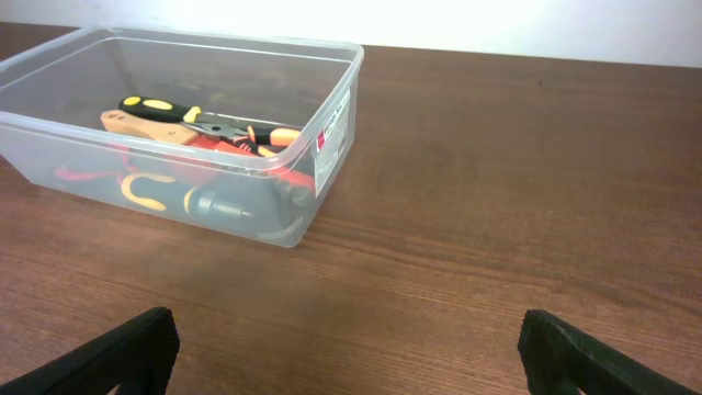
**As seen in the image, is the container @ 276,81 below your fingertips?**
No.

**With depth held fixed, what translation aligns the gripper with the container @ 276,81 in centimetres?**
7.8 centimetres left, then 2.5 centimetres up.

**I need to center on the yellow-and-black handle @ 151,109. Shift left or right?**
Left.

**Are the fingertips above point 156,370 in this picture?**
Yes.

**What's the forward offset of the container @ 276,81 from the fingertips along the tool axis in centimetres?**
~32.4 centimetres.

